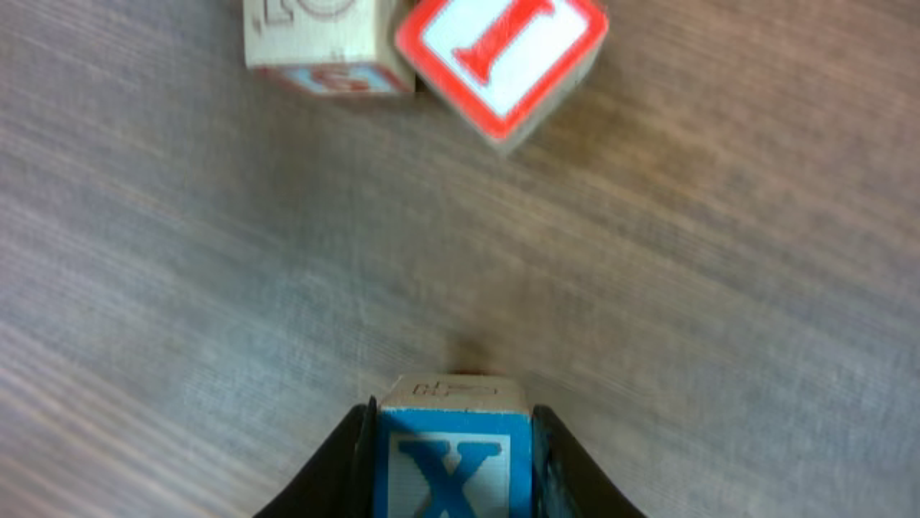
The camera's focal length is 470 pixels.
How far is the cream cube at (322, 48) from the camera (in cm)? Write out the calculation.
Real size: about 3.0 cm
Edge pixels: (245, 48), (391, 48)
Apparent size = 391 - 245 = 146 px
Distance = focal length * real size / apparent size = 470 * 3.0 / 146 = 9.7 cm
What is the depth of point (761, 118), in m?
0.11
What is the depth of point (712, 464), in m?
0.12
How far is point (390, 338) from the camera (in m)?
0.13
